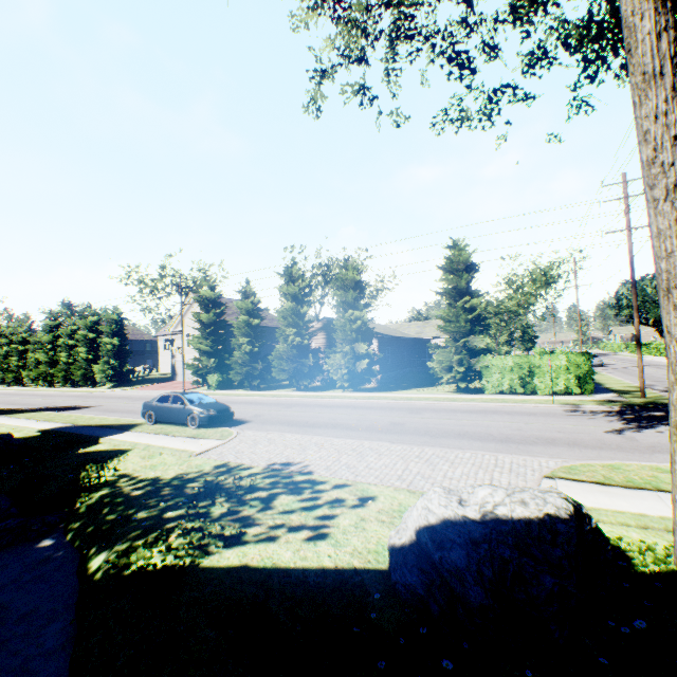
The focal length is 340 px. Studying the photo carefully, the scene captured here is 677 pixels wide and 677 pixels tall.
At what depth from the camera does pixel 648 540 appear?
17.9ft

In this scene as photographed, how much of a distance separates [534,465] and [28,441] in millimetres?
20439

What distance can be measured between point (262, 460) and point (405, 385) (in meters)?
21.5

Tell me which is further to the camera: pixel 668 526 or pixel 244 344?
pixel 244 344

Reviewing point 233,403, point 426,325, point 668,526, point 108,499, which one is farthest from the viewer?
point 426,325

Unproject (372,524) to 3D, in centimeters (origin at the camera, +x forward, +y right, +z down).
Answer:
(639, 65, 350)

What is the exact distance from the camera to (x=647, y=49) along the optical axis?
461 cm

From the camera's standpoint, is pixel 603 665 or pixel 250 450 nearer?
pixel 603 665

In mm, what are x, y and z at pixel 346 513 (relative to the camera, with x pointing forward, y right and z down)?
(6859, 161, 3548)

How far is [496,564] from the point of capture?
3963mm

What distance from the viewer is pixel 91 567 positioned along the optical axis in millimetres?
6137

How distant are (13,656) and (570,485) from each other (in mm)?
10040

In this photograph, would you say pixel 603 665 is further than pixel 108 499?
No

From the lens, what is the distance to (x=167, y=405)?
16.3 m

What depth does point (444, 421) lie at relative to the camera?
14.8m

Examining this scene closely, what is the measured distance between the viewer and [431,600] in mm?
4176

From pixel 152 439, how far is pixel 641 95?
54.6ft

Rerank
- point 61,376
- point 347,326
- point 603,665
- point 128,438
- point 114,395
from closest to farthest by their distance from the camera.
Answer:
1. point 603,665
2. point 128,438
3. point 347,326
4. point 114,395
5. point 61,376

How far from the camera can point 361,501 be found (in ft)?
24.1

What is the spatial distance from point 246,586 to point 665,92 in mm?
8871

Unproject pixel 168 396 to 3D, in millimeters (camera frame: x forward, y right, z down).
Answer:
(16703, -8378, 2845)

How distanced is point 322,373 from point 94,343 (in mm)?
36538

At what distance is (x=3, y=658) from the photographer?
4.62 m
